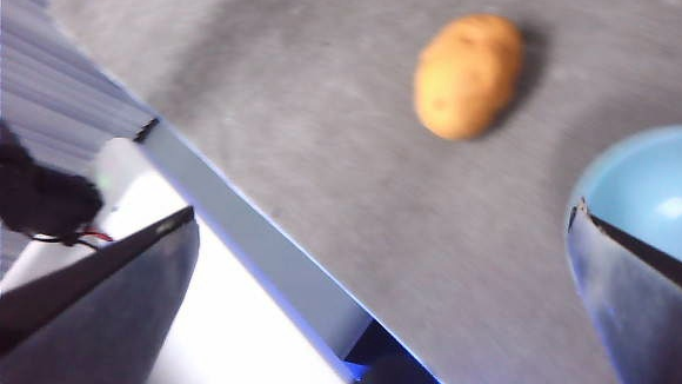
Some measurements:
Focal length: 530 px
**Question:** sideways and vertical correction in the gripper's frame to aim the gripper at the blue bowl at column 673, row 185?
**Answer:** 17.0 cm right; 7.8 cm down

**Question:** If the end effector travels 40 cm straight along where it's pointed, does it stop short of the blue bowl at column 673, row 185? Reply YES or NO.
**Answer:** NO

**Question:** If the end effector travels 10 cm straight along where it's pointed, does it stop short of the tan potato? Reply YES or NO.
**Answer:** YES

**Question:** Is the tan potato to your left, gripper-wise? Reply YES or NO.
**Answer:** NO

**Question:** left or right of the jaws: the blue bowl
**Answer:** right

